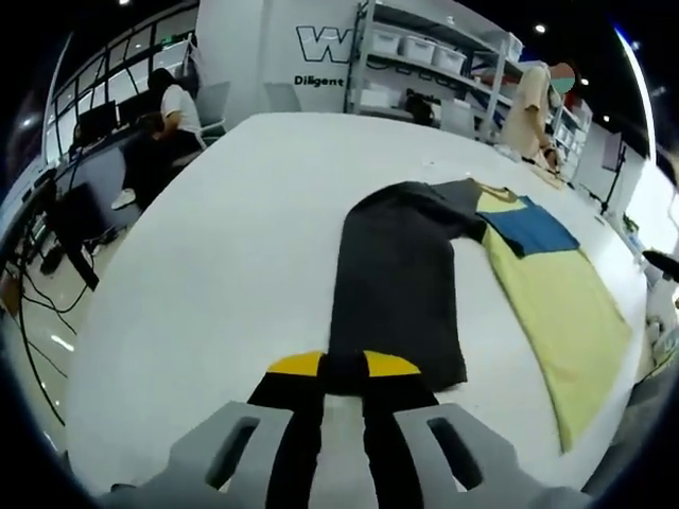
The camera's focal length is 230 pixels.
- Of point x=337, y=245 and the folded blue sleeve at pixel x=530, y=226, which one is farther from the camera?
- The folded blue sleeve at pixel x=530, y=226
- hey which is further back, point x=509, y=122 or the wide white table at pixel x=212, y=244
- Point x=509, y=122
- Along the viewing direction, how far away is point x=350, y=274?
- Around 16.9 cm
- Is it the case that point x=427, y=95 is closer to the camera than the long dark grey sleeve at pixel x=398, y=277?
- No
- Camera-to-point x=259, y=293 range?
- Around 15.4 cm
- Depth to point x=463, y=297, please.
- Around 17.0 cm
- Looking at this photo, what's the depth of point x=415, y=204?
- Around 23.4 cm
